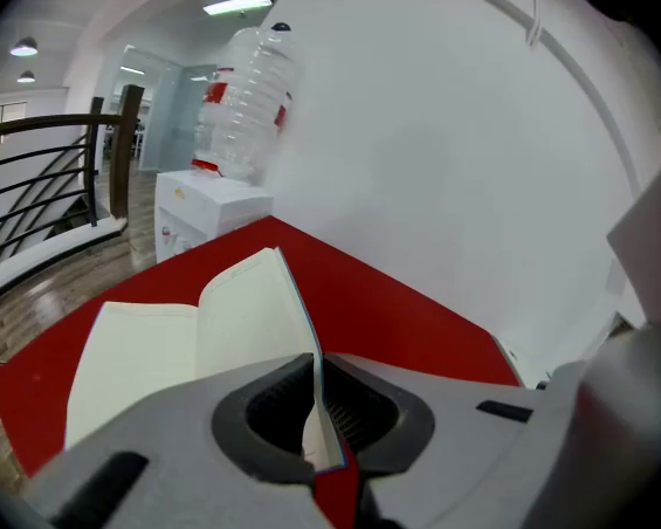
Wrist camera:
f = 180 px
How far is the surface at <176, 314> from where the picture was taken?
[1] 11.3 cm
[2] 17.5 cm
2
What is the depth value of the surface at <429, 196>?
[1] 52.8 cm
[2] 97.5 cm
1
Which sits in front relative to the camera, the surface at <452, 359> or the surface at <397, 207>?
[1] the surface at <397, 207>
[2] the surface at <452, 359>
2
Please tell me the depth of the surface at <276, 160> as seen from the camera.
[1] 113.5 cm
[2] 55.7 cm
2
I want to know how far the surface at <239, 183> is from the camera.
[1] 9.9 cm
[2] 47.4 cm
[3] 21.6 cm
2
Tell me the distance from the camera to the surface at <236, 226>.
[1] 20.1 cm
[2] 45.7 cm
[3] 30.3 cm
2
